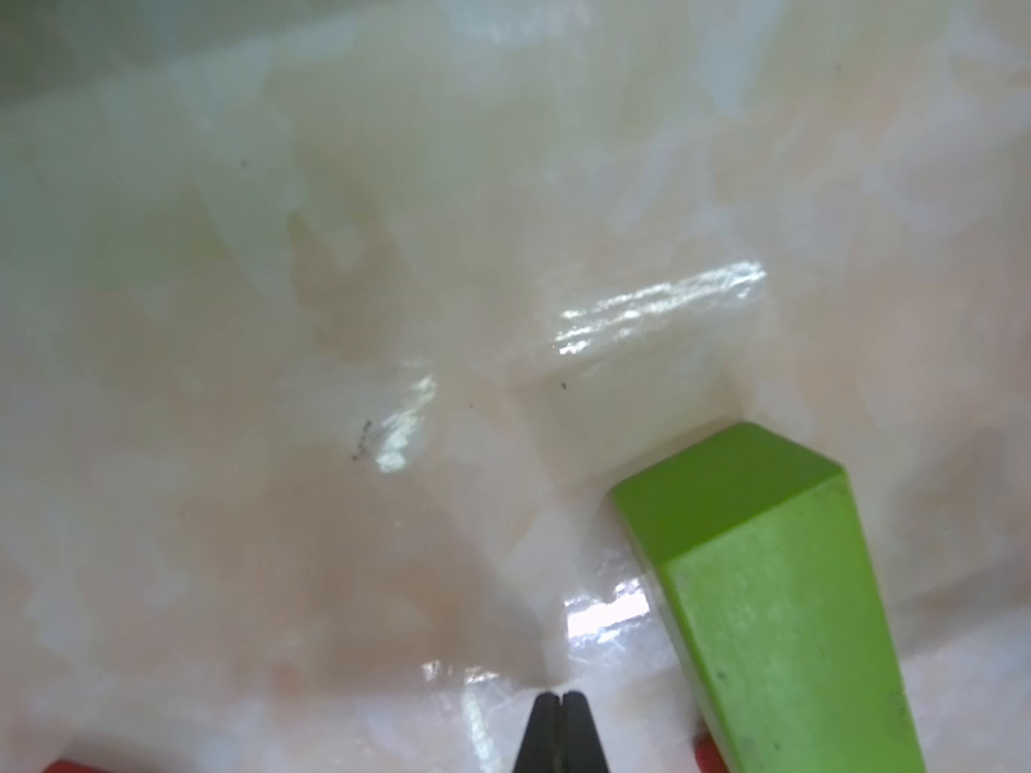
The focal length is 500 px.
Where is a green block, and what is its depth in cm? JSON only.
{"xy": [740, 515], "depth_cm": 7.1}
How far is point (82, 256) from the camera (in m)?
0.076
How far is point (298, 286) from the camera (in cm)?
8.1
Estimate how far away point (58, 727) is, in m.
0.092
